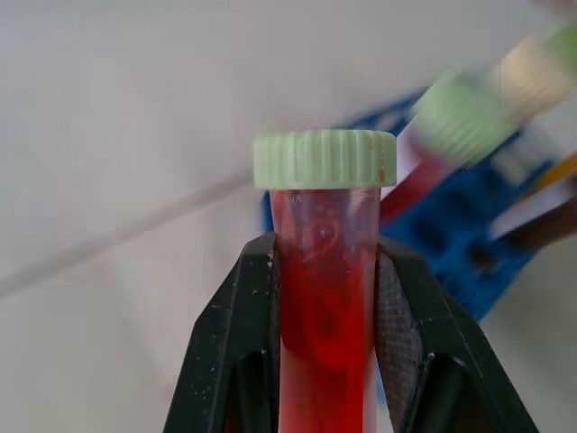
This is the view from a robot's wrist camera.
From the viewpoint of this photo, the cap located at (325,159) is 76 millimetres away.
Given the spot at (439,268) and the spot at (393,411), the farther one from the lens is the spot at (439,268).
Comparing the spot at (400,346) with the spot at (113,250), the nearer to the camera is the spot at (400,346).
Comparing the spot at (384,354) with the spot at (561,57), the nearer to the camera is the spot at (384,354).
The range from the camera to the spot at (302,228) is 83 millimetres.
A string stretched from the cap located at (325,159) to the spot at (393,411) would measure 56 millimetres.
